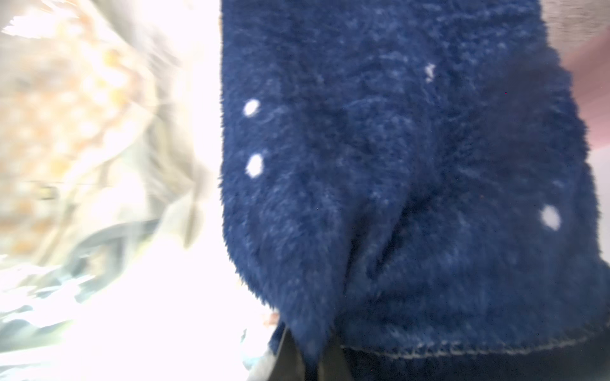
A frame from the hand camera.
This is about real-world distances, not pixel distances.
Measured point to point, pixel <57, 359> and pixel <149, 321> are 4.1 inches apart.
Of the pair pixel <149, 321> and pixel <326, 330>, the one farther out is pixel <149, 321>.
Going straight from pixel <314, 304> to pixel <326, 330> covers 0.5 inches.
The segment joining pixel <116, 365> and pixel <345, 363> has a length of 11.4 inches.
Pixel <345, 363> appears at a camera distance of 2.4 inches.
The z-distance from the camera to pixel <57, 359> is 8.8 inches.
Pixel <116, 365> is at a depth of 8.7 inches.
